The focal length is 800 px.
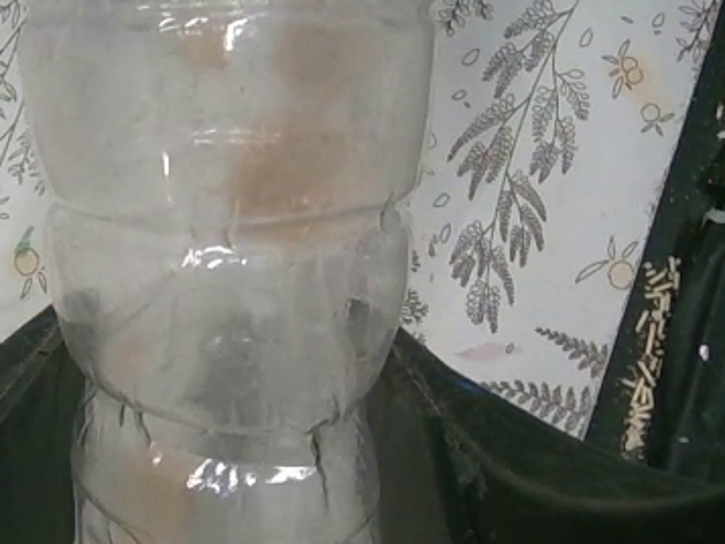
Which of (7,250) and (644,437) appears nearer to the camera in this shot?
(7,250)

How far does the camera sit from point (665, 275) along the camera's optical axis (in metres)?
0.264

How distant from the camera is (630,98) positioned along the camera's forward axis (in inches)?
10.33

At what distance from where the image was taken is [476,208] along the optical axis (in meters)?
0.255

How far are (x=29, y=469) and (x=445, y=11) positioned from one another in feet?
0.675

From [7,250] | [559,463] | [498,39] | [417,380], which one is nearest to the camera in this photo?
[559,463]

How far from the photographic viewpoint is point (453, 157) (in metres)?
0.255

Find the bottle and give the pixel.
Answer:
[232, 155]

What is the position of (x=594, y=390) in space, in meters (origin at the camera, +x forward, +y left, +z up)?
(0.253, -0.068, -0.035)

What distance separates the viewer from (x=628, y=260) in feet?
0.846

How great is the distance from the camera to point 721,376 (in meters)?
0.262

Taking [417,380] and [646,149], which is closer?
[417,380]

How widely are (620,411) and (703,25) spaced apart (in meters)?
0.124

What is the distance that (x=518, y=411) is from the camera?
0.317ft

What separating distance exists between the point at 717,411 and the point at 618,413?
0.029 meters

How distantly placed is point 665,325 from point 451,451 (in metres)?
0.196

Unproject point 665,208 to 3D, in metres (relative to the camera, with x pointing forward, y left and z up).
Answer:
(0.262, -0.092, 0.020)

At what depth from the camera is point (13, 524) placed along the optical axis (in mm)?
94
